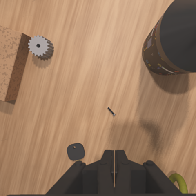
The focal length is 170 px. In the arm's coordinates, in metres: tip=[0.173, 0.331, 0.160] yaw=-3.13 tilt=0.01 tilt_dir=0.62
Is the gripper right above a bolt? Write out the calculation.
Bolt: pixel (111, 111)
Where the gripper would land: (115, 121)
Error right in the picture ≈ -0.006 m
Error up in the picture ≈ 0.016 m
Picture right, in the arm's axes = (cos(yaw), sin(yaw)) = (cos(-3.13), sin(-3.13)) = (-1.000, -0.012)
Picture up, in the arm's axes = (-sin(yaw), cos(yaw)) = (0.012, -1.000)
Move = error right × picture right + error up × picture up = -0.006 × (-1.000, -0.012) + 0.016 × (0.012, -1.000) = (0.006, -0.016) m
New position = tip + move = (0.173, 0.331) + (0.006, -0.016) = (0.179, 0.315) m
Length of the move = √(0.006² + (-0.016)²) = 0.017 m
Lined up (within 0.02 m)? 0.017 < 0.02, so yes
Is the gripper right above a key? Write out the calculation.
Key: pixel (76, 152)
Where the gripper would land: (115, 121)
Error right in the picture ≈ -0.061 m
Error up in the picture ≈ -0.047 m
Picture right, in the arm's axes = (cos(yaw), sin(yaw)) = (cos(-3.13), sin(-3.13)) = (-1.000, -0.012)
Picture up, in the arm's axes = (-sin(yaw), cos(yaw)) = (0.012, -1.000)
Move = error right × picture right + error up × picture up = -0.061 × (-1.000, -0.012) + (-0.047) × (0.012, -1.000) = (0.060, 0.048) m
New position = tip + move = (0.173, 0.331) + (0.060, 0.048) = (0.233, 0.379) m
Length of the move = √(0.060² + 0.048²) = 0.077 m
Lined up (within 0.02 m)? 0.077 ≥ 0.02, so no
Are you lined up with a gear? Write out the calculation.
Gear: pixel (41, 46)
Where the gripper would land: (115, 121)
Error right in the picture ≈ -0.102 m
Error up in the picture ≈ 0.108 m
Picture right, in the arm's axes = (cos(yaw), sin(yaw)) = (cos(-3.13), sin(-3.13)) = (-1.000, -0.012)
Picture up, in the arm's axes = (-sin(yaw), cos(yaw)) = (0.012, -1.000)
Move = error right × picture right + error up × picture up = -0.102 × (-1.000, -0.012) + 0.108 × (0.012, -1.000) = (0.103, -0.107) m
New position = tip + move = (0.173, 0.331) + (0.103, -0.107) = (0.276, 0.224) m
Length of the move = √(0.103² + (-0.107)²) = 0.149 m
Lined up (within 0.02 m)? 0.149 ≥ 0.02, so no
